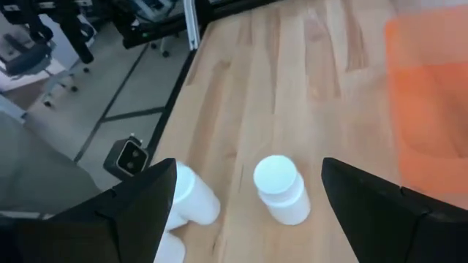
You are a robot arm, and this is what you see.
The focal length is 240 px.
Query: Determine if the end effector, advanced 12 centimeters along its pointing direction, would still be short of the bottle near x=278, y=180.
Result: No
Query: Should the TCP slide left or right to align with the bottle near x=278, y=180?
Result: Right
